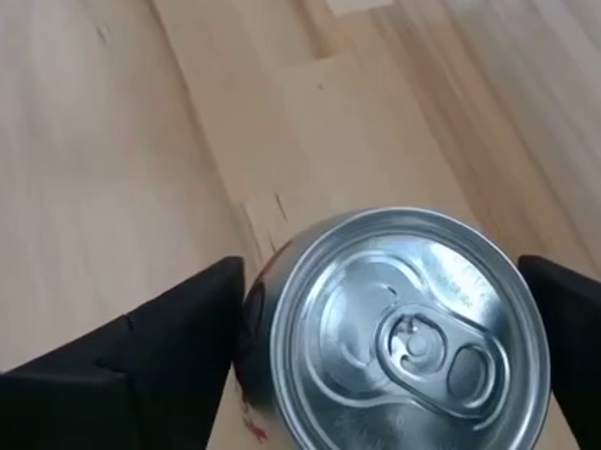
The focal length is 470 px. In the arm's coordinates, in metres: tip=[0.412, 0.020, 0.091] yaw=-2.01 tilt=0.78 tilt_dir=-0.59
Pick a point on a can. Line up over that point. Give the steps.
Can: pixel (392, 343)
Spot straight below the gripper: (388, 273)
Gap right in the image ≈ -0.004 m
Gap up in the image ≈ -0.018 m
Image right, in the arm's axes = (cos(yaw), sin(yaw)) = (cos(-2.01), sin(-2.01)) = (-0.425, -0.905)
Image up, in the arm's axes = (-sin(yaw), cos(yaw)) = (0.905, -0.425)
Move = gap right × image right + gap up × image up = -0.004 × (-0.425, -0.905) + (-0.018) × (0.905, -0.425) = (-0.015, 0.011) m
New position = tip + move = (0.412, 0.020) + (-0.015, 0.011) = (0.397, 0.031) m
Length of the move = √((-0.015)² + 0.011²) = 0.019 m
Lined up before moving (within 0.02 m)? 0.019 < 0.02, so yes
